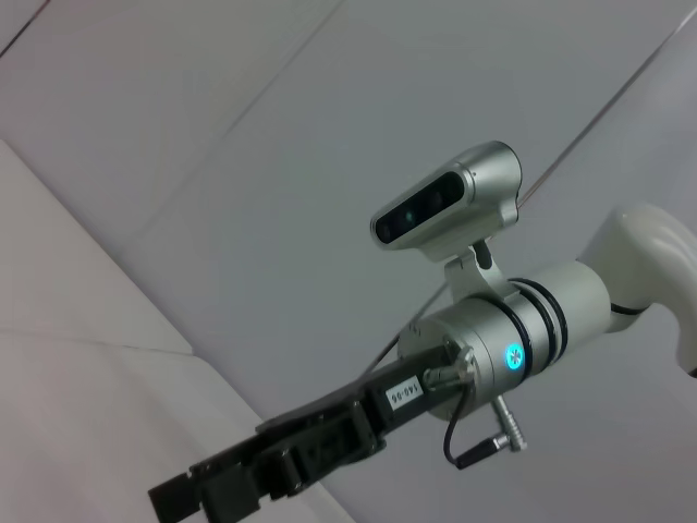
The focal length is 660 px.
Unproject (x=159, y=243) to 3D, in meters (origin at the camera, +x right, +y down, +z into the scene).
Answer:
(-0.243, -0.030, 0.893)

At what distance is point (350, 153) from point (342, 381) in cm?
29.0

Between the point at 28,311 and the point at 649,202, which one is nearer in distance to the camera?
the point at 28,311

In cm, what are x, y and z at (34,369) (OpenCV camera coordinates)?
(-23.2, 7.9, 50.8)

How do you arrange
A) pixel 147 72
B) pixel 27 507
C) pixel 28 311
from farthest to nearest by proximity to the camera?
pixel 147 72 > pixel 28 311 > pixel 27 507

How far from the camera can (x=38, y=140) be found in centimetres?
95.7

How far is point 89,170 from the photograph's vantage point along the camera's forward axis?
0.932m

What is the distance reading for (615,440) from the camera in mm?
728

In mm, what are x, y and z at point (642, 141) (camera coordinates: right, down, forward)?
(347, -144, 771)

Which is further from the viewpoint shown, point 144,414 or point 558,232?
point 558,232

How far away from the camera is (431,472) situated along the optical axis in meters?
0.770

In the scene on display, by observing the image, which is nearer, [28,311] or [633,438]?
[28,311]

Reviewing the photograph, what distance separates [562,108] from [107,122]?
60.7 centimetres

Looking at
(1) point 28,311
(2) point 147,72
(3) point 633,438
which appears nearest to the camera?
(1) point 28,311

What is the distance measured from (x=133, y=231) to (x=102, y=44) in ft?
0.915

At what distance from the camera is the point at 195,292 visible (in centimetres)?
87.2

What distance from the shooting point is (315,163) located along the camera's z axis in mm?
859

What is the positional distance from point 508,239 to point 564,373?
16.6 cm

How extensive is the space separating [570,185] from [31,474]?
63.2 centimetres

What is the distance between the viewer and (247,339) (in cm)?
84.7

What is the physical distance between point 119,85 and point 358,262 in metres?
0.430

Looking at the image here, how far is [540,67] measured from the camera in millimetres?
808

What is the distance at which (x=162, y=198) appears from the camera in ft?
2.957
